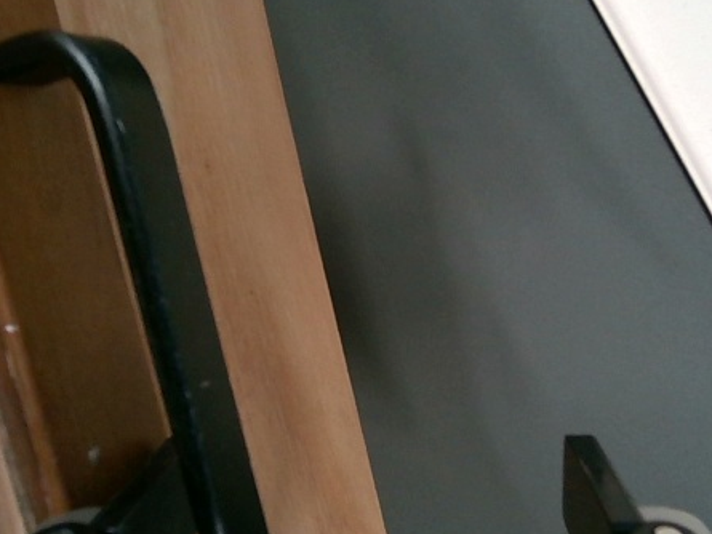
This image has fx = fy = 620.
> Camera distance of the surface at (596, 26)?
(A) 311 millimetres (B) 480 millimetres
A
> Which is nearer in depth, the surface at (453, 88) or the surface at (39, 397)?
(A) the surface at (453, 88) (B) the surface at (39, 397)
B
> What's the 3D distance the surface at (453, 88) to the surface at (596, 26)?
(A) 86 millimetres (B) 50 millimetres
A
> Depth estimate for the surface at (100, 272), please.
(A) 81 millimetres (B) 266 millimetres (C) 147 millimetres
C
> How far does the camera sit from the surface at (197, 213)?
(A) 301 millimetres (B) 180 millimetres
B
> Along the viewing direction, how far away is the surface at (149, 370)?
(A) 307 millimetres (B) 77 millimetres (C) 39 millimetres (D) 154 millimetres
D
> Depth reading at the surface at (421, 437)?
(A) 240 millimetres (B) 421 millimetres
B
